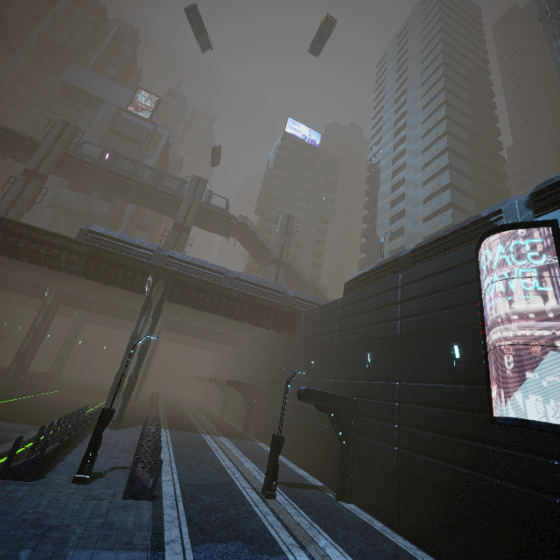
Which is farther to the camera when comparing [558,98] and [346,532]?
[558,98]

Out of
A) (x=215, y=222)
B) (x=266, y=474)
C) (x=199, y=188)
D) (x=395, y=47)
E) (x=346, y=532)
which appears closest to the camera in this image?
(x=346, y=532)

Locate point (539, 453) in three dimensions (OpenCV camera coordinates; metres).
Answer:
(7.73, 5.18, 8.34)

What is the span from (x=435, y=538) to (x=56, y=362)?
56.9m

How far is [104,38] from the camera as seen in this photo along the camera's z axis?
7038cm

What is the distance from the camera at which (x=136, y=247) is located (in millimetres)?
22906

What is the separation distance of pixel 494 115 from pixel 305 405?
2101 inches

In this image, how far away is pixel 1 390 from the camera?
28094 mm

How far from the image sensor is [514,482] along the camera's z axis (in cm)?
867

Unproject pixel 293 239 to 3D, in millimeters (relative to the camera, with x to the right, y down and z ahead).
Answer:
(2937, -8810, 60625)

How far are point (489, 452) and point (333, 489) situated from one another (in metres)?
9.84

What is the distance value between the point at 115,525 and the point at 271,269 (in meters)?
32.9

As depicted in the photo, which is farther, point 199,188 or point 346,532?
point 199,188

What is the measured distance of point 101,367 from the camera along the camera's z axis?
68.3m

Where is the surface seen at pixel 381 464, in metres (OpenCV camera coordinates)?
(4.84, 8.82, 13.41)

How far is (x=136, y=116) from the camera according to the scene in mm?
54531

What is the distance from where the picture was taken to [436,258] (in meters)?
14.5

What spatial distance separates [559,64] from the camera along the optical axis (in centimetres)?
2917

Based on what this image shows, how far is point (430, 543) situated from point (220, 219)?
39.1 m

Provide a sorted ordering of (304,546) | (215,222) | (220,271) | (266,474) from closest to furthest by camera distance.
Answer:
(304,546)
(266,474)
(220,271)
(215,222)

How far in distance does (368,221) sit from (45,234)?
4390 centimetres

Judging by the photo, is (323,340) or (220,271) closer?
(323,340)

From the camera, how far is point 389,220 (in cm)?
4278
